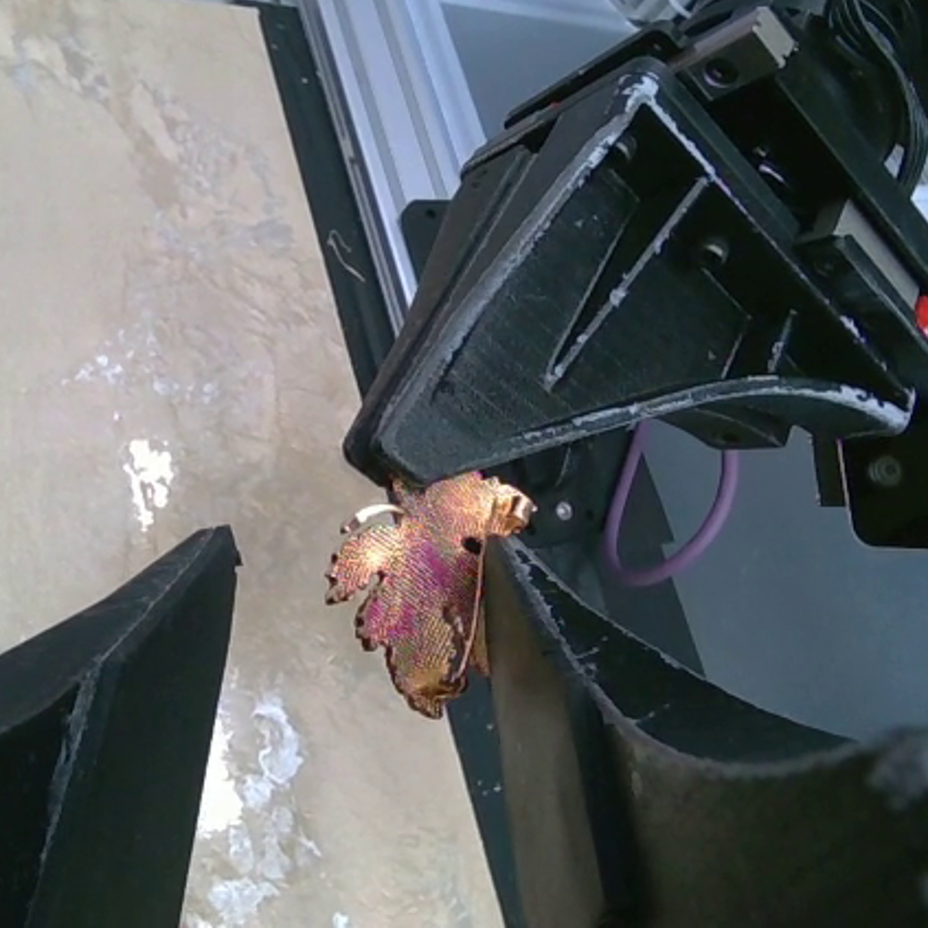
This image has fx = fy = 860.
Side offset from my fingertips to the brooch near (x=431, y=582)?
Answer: 0.5 in right
